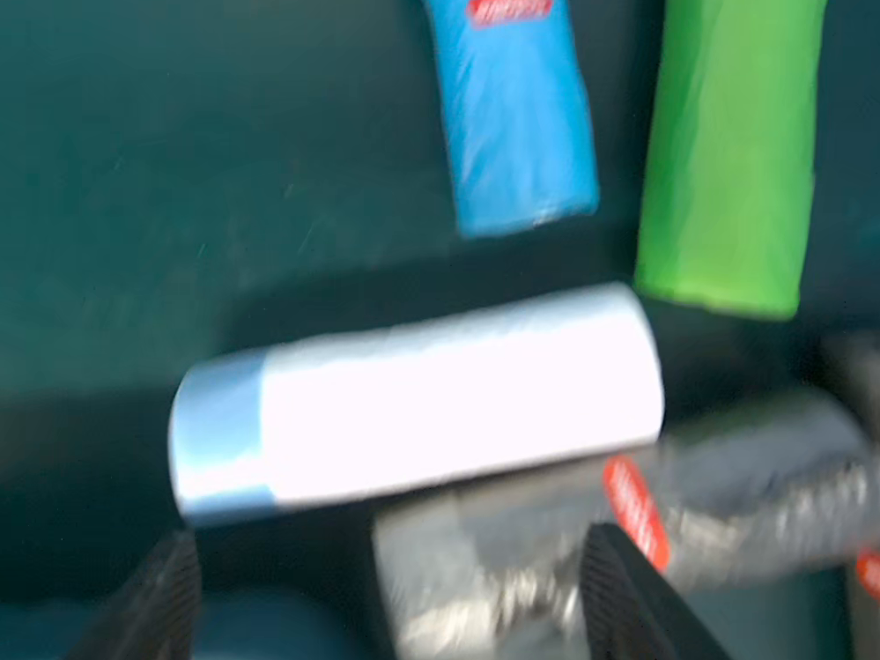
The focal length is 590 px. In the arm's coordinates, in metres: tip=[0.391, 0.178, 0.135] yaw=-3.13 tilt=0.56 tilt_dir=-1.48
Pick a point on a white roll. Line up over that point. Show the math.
White roll: pixel (337, 417)
Spot straight below the gripper: (391, 451)
Gap right in the picture ≈ -0.016 m
Gap up in the picture ≈ 0.009 m
Picture right, in the arm's axes = (cos(yaw), sin(yaw)) = (cos(-3.13), sin(-3.13)) = (-1.000, -0.012)
Picture up, in the arm's axes = (-sin(yaw), cos(yaw)) = (0.012, -1.000)
Move = gap right · picture right + gap up · picture up = -0.016 · (-1.000, -0.012) + 0.009 · (0.012, -1.000) = (0.016, -0.009) m
Goal = tip + move = (0.391, 0.178) + (0.016, -0.009) = (0.407, 0.169) m
Distance to move = √(0.016² + (-0.009)²) = 0.018 m
Already lined up (within 0.02 m)? 0.018 < 0.02, so yes
